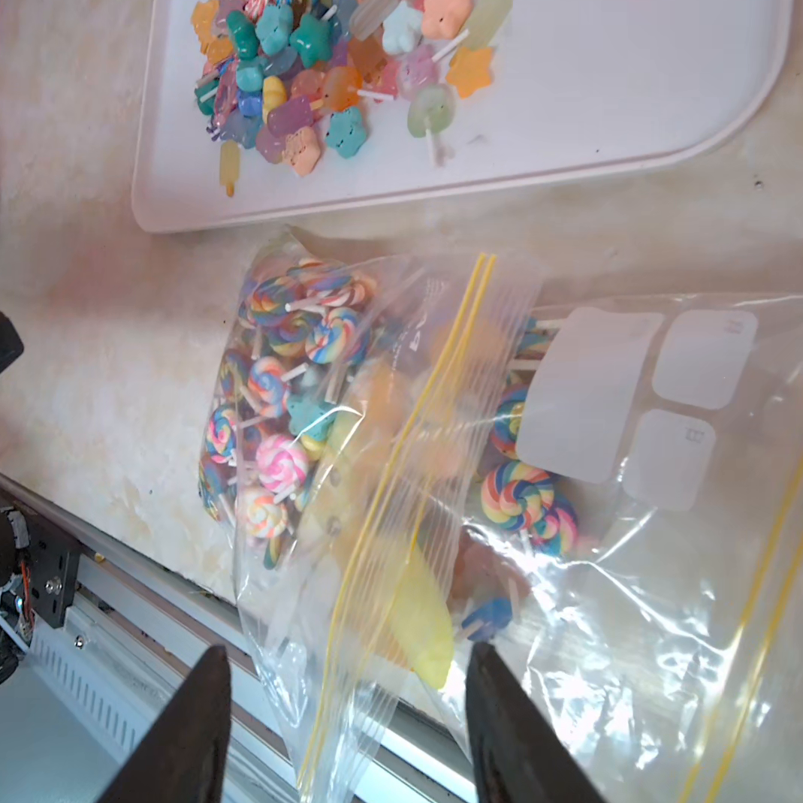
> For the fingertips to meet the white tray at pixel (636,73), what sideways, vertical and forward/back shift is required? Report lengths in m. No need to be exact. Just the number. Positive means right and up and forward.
[0.11, 0.10, 0.17]
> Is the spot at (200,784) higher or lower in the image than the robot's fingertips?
Lower
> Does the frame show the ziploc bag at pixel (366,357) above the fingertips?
Yes
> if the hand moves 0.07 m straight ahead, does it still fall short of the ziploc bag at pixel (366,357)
Yes
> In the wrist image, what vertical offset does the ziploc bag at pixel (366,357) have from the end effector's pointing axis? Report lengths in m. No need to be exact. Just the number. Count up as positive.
0.01
